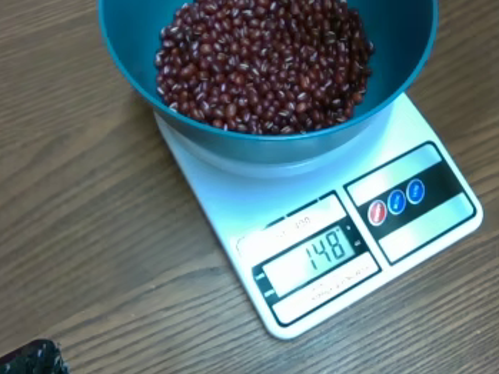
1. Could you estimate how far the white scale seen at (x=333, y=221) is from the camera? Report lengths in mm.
274
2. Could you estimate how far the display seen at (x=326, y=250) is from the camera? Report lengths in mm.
269
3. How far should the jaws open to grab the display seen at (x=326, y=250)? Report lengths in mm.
21
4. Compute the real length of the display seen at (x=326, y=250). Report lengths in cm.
5.0
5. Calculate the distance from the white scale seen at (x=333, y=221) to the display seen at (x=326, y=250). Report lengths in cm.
1.8
